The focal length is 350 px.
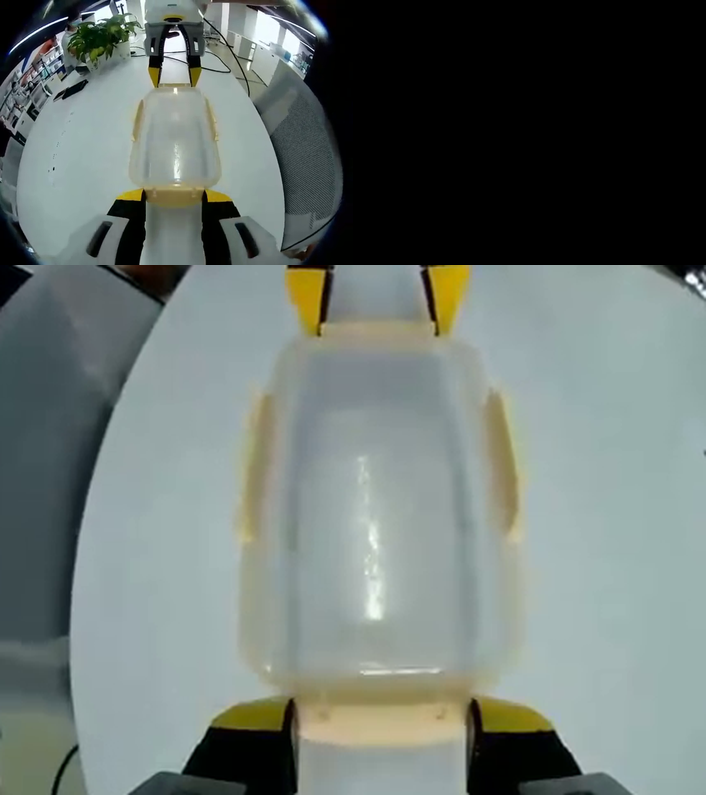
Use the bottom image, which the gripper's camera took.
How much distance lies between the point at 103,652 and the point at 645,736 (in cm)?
39.1

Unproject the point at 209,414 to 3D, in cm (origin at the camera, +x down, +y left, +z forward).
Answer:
(-9.0, 11.1, 24.3)

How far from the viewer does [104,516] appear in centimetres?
22.4

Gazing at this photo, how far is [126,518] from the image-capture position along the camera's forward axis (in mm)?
221

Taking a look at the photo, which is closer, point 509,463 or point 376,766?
point 376,766

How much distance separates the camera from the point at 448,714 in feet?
0.363

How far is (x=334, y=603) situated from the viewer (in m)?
0.193

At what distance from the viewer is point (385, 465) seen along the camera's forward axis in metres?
0.219

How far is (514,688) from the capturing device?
17.1 centimetres

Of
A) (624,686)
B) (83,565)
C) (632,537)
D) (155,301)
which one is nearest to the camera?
(624,686)

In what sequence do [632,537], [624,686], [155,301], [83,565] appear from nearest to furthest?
[624,686] → [632,537] → [83,565] → [155,301]

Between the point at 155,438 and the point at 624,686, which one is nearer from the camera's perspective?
the point at 624,686

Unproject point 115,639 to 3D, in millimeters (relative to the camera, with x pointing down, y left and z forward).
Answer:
(73, 167, 194)

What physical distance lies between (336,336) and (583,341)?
0.244 metres

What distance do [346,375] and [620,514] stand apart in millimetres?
228

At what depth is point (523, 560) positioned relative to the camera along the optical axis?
194mm

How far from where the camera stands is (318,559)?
201 mm

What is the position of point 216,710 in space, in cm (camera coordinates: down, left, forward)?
(10.6, 8.4, 17.7)

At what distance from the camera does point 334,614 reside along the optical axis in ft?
0.627

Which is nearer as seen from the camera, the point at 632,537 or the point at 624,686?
the point at 624,686

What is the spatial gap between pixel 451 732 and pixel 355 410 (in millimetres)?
203

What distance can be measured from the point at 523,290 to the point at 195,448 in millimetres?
366

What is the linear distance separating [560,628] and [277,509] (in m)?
0.190
